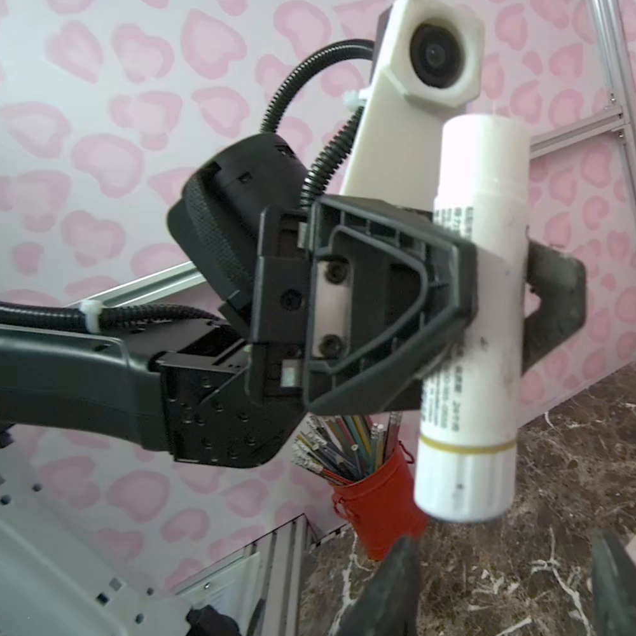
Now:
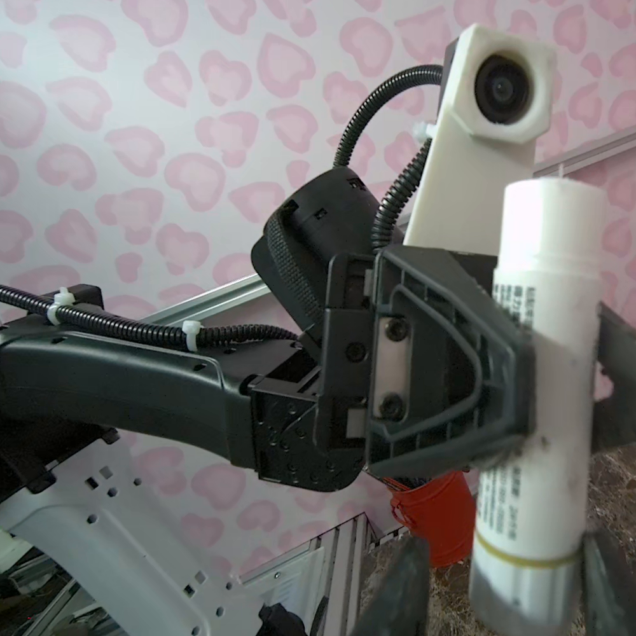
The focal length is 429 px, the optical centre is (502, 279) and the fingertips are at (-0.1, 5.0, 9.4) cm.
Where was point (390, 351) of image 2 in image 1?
[329, 294]
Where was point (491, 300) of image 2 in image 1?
[433, 223]
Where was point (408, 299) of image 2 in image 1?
[349, 236]
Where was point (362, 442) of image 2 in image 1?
[298, 390]
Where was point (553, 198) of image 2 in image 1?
[489, 130]
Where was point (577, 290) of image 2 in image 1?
[510, 211]
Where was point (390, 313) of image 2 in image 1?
[329, 256]
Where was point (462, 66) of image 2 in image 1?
[397, 28]
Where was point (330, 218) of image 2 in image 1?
[256, 183]
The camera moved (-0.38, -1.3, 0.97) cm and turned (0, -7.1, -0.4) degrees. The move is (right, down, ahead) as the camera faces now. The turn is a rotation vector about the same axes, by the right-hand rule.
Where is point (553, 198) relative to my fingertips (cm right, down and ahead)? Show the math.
Match in image 1: (489, 130)
Lens distortion: small, but non-square pixels can throw off triangulation
Depth by eye ≈ 9.1 cm
Right of the camera = (x - centre x) · depth / focal length = (553 - 502) · 9.1 / 429 = 1.1 cm
Down from the camera = (y - centre y) · depth / focal length = (198 - 279) · 9.1 / 429 = -1.7 cm
From the fingertips = (right, down, depth) - fingertips = (1.1, -1.7, 9.1) - (-0.1, 5.0, 9.4) = (1.2, -6.7, -0.3) cm
Would the fingertips close on that exact spot? no
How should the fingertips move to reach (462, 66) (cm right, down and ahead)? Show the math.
Match in image 1: (397, 28)
Lens distortion: small, but non-square pixels can throw off triangulation
Depth by eye ≈ 13.9 cm
Right of the camera ≈ -1.3 cm
Down from the camera ≈ -6.5 cm
From the fingertips = (right, down, depth) - fingertips = (-1.3, -6.5, 13.9) - (-0.1, 5.0, 9.4) = (-1.2, -11.5, 4.5) cm
Would the fingertips close on that exact spot? no
